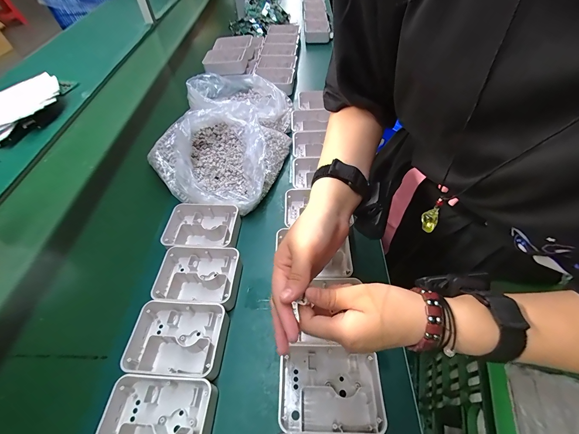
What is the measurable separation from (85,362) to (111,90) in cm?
89.2

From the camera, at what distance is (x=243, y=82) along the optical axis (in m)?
0.82

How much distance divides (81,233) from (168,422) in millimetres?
466

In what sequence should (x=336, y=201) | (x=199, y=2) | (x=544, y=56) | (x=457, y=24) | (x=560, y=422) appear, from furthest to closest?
(x=199, y=2)
(x=560, y=422)
(x=336, y=201)
(x=457, y=24)
(x=544, y=56)

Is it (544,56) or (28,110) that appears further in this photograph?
(28,110)

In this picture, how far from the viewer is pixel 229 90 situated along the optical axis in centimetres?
81.8

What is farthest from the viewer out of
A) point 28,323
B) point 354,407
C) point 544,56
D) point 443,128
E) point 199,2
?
point 199,2

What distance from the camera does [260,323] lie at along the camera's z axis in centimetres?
44.0

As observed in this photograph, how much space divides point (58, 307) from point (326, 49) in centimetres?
114.2

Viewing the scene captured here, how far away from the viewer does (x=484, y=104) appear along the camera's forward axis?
194 mm

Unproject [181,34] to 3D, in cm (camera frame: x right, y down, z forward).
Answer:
(-46.3, -78.3, 117.8)

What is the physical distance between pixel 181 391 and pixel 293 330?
24.7cm

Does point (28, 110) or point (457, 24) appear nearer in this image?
point (457, 24)

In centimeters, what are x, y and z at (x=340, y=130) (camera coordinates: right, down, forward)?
(6.3, -10.7, 34.2)

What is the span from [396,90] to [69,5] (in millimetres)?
2398

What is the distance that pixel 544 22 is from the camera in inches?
5.97

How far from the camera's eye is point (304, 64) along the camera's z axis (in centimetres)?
106.4

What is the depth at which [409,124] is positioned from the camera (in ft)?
0.94

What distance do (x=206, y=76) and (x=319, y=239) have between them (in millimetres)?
705

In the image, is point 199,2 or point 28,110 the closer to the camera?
point 28,110

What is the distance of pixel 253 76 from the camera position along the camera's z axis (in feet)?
2.60

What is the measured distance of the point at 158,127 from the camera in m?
0.85

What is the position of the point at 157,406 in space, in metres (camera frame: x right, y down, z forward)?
(-0.177, 0.254, 0.367)
